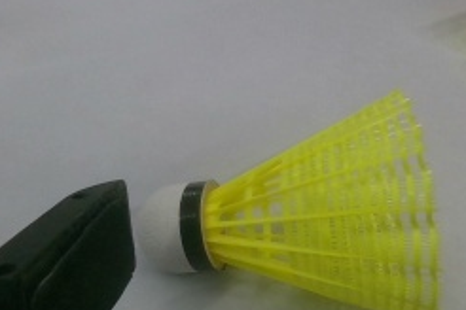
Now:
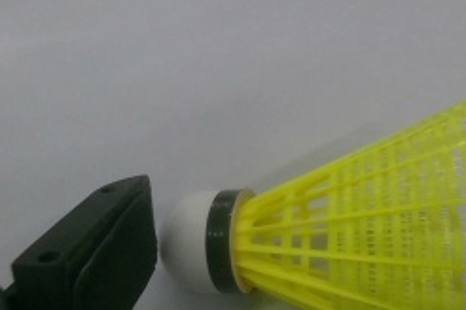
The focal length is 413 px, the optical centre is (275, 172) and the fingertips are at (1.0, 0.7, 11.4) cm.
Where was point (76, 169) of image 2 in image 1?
[60, 173]
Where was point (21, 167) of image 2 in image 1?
[7, 176]
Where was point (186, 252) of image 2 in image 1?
[162, 237]
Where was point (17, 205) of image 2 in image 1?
[3, 209]
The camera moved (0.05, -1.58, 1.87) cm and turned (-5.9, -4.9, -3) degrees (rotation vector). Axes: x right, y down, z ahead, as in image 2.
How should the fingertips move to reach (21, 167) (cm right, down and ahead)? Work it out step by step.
Match in image 1: (7, 176)
Lens distortion: small
Without the rotation = (7, 176) rotated by (5.9, 4.9, 3) degrees = (55, 122)
Parallax in y = 122 - 167 = -45 px
Pixels from centre = 122 - 172 = -50 px
Depth = (focal length · move down - pixels from centre · move ahead) / parallax = (413 · (-1.58) - (-50) · 1.87) / (-45) = (-652.54 - (-93.5)) / (-45) = -559.04 / (-45) = 12.4 cm
Right of the camera = (x - centre x) · depth / focal length = (21 - 275) · 12.4 / 413 = -7.6 cm
Down from the camera = (y - centre y) · depth / focal length = (167 - 172) · 12.4 / 413 = -0.2 cm
Offset = (right, down, depth) - fingertips = (-7.6, -0.2, 12.4) - (1.0, 0.7, 11.4) = (-8.6, -0.9, 1.0) cm
Would the fingertips close on that exact spot? no
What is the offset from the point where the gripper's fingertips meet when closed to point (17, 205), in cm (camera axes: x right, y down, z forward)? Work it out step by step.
Match in image 1: (3, 209)
Lens distortion: small
Without the rotation = (3, 209) rotated by (5.9, 4.9, 3) degrees = (51, 153)
Parallax in y = 153 - 205 = -52 px
Pixels from centre = 153 - 172 = -19 px
Depth = (focal length · move down - pixels from centre · move ahead) / parallax = (413 · (-1.58) - (-19) · 1.87) / (-52) = (-652.54 - (-35.53)) / (-52) = -617.01 / (-52) = 11.9 cm
Right of the camera = (x - centre x) · depth / focal length = (17 - 275) · 11.9 / 413 = -7.4 cm
Down from the camera = (y - centre y) · depth / focal length = (205 - 172) · 11.9 / 413 = 1.0 cm
Offset = (right, down, depth) - fingertips = (-7.4, 1.0, 11.9) - (1.0, 0.7, 11.4) = (-8.4, 0.3, 0.5) cm
Would the fingertips close on that exact spot? no
